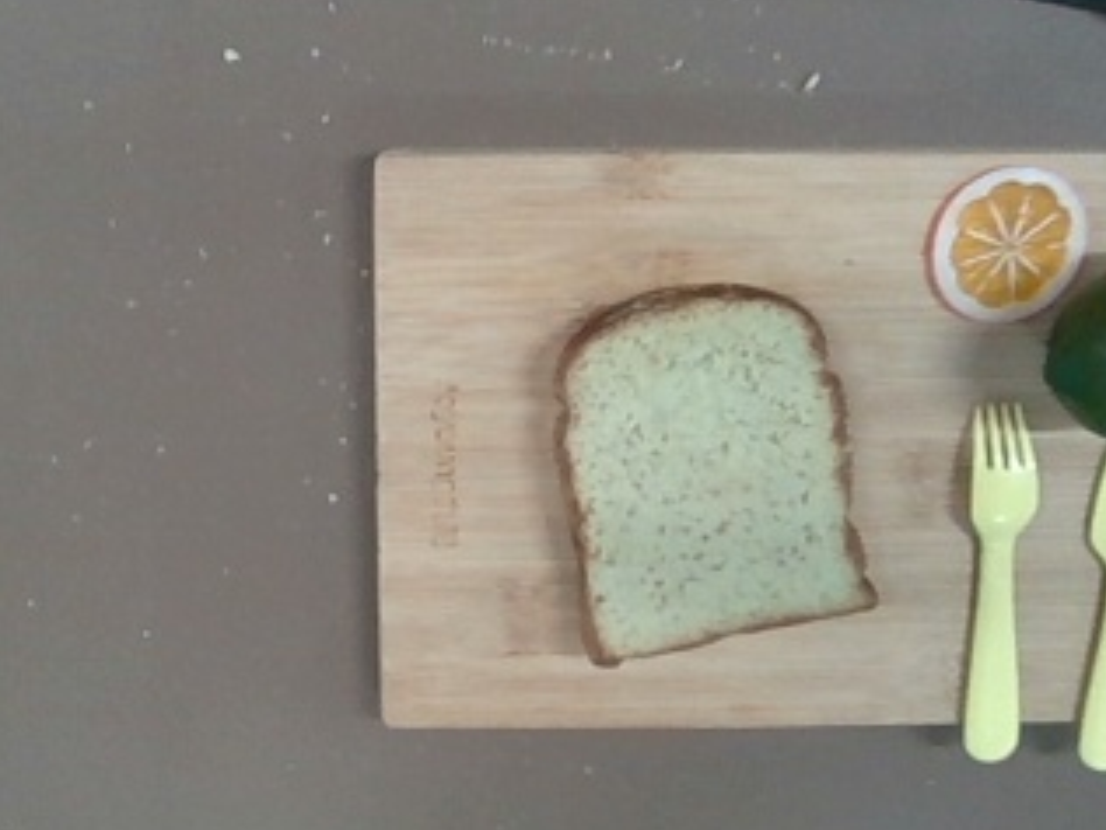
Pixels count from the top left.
the orange slice at (1009, 229) width across - 58 mm.
